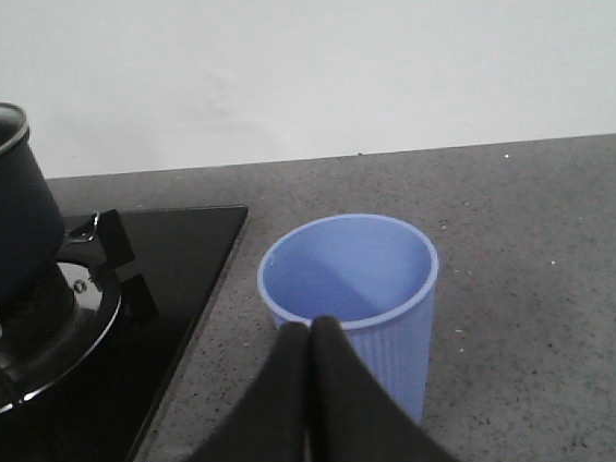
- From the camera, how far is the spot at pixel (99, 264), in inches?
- 16.8 inches.
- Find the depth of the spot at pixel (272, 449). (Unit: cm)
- The spot at pixel (272, 449) sits about 6.3 centimetres away.
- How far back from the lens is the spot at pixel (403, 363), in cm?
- Somewhere near 23.3 centimetres.
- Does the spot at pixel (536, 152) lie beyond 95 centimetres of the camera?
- Nope.
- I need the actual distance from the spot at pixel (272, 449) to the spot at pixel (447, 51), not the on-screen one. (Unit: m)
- Close to 0.501 metres.
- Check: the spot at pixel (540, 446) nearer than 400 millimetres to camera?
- Yep.
